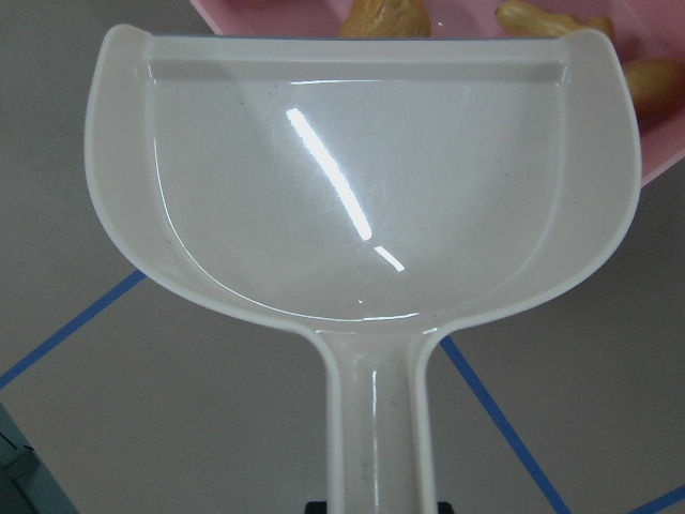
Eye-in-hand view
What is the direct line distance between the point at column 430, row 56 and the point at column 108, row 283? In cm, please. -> Around 34.9 cm.
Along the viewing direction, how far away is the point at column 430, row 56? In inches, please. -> The camera is 8.9 in from the point at column 430, row 56.
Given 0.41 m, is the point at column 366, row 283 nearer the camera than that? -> yes
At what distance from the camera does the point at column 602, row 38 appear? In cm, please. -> Somewhere near 21.8 cm.
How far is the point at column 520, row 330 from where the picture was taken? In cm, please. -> I'd say 39.3 cm.
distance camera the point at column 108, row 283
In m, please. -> 0.444 m from the camera.
